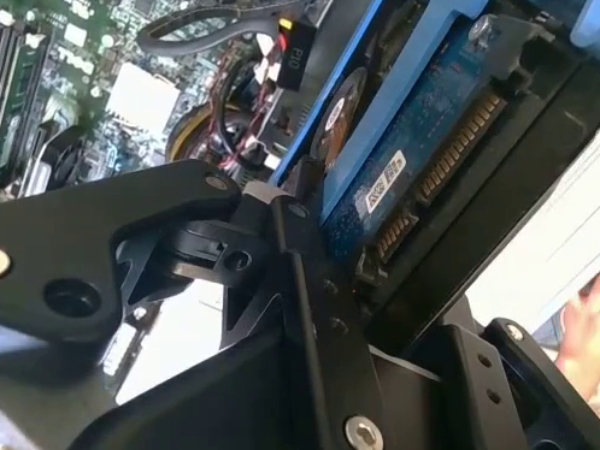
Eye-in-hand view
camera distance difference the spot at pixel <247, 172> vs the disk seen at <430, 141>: 244 mm
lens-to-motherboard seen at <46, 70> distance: 376 mm
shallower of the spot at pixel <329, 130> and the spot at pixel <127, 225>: the spot at pixel <127, 225>
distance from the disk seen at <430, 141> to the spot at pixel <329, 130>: 63 mm
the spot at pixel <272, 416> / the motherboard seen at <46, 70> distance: 388 mm
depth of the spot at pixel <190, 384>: 70 mm
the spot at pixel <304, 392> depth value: 70 mm
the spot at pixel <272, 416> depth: 71 mm
